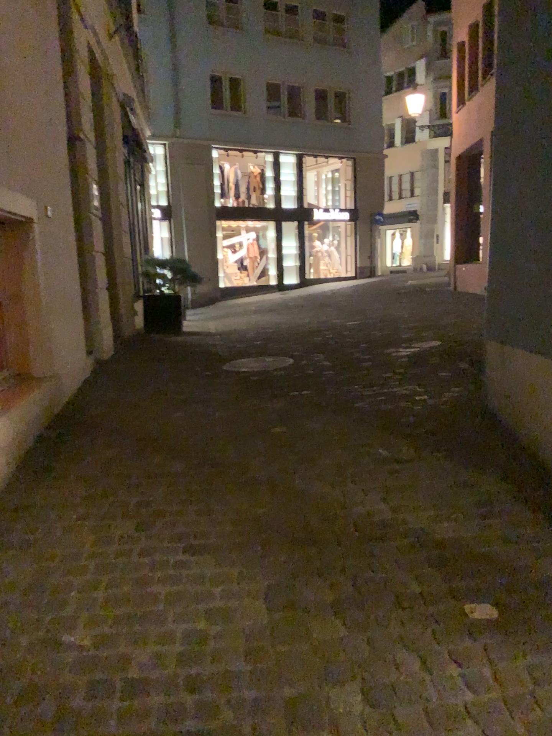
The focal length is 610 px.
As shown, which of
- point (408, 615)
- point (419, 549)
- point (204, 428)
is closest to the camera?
point (408, 615)

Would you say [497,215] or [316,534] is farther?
[497,215]

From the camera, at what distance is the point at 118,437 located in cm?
374

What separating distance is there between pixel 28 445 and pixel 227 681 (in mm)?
2142

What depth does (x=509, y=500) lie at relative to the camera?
2850mm

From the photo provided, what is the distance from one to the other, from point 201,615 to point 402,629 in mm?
682

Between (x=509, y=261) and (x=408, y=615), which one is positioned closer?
(x=408, y=615)

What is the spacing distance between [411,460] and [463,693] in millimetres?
1623

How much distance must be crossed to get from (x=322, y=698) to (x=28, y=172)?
3353 millimetres

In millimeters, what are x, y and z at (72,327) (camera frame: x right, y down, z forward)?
(-1584, -251, 4773)

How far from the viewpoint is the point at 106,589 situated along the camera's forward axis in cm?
224

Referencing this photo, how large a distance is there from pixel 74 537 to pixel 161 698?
3.29 ft

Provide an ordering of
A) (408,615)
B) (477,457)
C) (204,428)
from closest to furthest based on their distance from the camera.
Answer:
1. (408,615)
2. (477,457)
3. (204,428)

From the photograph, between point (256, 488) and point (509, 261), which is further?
point (509, 261)

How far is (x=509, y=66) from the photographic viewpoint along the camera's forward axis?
3324 millimetres

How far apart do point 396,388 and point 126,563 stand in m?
2.65

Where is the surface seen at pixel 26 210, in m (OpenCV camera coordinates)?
(-1.49, -0.90, 3.66)

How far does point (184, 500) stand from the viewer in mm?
2943

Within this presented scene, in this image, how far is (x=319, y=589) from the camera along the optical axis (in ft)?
7.42

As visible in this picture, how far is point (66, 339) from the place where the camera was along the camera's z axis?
183 inches

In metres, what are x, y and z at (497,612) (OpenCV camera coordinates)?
(0.76, 0.86, 2.08)

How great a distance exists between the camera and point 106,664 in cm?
188

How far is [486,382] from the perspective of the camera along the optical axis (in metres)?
3.89
